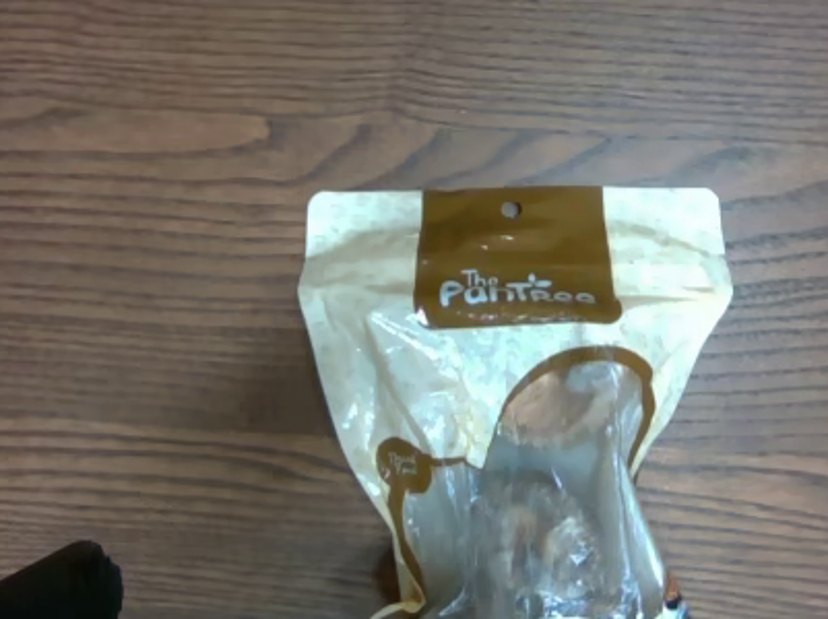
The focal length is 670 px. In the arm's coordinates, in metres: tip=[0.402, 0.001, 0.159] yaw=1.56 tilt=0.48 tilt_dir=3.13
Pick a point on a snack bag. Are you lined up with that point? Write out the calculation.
Snack bag: pixel (515, 308)
Where the gripper would land: (468, 451)
Gap right in the image ≈ 0.014 m
Gap up in the image ≈ 0.048 m
Image right, in the arm's axes = (cos(yaw), sin(yaw)) = (cos(1.56), sin(1.56)) = (0.011, 1.000)
Image up, in the arm's axes = (-sin(yaw), cos(yaw)) = (-1.000, 0.011)
Move = gap right * image right + gap up * image up = 0.014 * (0.011, 1.000) + 0.048 * (-1.000, 0.011) = (-0.048, 0.015) m
Target = tip + move = (0.402, 0.001) + (-0.048, 0.015) = (0.354, 0.016) m
Distance to move = sqrt((-0.048)^2 + 0.015^2) = 0.050 m
Lined up (within 0.02 m)? 0.050 >= 0.02, so no
